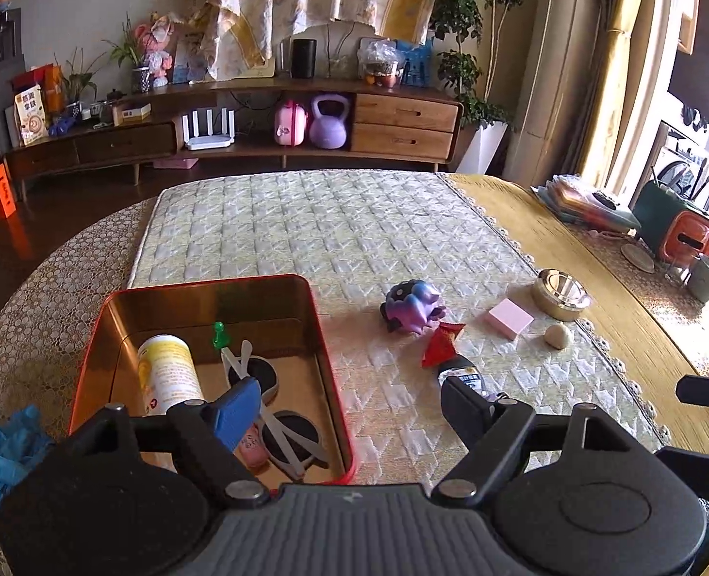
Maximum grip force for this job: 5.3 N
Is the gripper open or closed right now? The gripper is open.
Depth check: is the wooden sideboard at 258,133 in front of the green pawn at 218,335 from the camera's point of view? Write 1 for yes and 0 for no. 0
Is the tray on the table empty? No, there are several things in the tray.
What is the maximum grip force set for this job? 5.3 N
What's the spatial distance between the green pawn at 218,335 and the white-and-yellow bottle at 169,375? 79 millimeters
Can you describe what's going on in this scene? A black gripper is held over a table with a patterned cloth, where a brown tray with a red rim holds a bottle and several small items. More small objects, including a purple spiky toy and a pink block, lie on the cloth. Behind the table is a wooden sideboard with plants and other household things on and around it.
